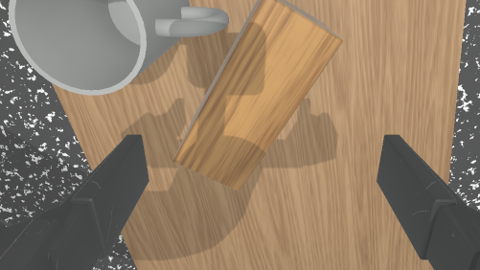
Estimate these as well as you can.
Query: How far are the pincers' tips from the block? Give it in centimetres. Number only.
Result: 7.8
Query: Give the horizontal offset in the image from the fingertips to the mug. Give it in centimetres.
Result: left 12.2
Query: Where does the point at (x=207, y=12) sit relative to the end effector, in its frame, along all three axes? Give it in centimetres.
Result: left 3.9, up 4.4, forward 11.7
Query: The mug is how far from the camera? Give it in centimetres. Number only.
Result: 22.6
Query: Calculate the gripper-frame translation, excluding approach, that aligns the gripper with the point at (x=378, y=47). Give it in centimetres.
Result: right 9.8, up 1.3
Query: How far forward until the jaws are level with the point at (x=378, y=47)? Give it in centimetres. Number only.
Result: 15.1
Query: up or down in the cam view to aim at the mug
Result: up
